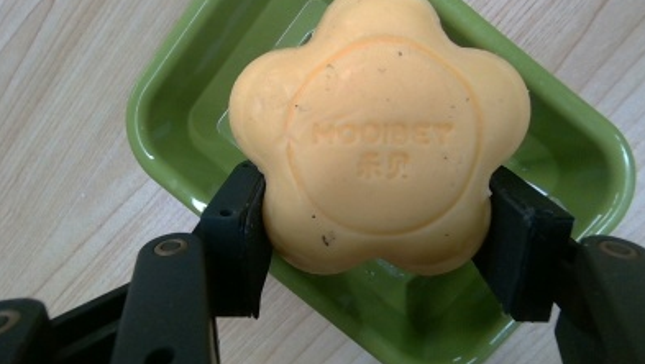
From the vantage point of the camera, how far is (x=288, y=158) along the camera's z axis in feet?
0.198

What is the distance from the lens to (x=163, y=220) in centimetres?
14.4

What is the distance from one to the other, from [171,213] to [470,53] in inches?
4.88

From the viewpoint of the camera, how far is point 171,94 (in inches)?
4.06

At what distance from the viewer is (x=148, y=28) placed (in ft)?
0.443

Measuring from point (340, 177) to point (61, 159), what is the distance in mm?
138

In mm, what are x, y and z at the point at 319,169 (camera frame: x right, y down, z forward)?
(0, -2, 60)

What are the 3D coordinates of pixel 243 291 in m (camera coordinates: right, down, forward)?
(-0.015, 0.021, 0.070)

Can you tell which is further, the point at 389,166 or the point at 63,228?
the point at 63,228

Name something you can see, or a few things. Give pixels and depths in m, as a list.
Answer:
- flower-shaped orange soap [379, 128]: 0.058 m

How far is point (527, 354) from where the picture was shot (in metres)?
0.135

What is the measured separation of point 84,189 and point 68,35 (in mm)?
60

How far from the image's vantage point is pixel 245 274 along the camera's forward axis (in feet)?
0.225

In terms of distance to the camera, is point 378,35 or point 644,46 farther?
point 644,46

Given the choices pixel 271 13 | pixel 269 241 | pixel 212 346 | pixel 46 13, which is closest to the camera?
pixel 212 346

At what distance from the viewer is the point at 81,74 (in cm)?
14.0

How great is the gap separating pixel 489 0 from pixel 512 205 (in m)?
0.089

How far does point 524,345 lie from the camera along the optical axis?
135 millimetres
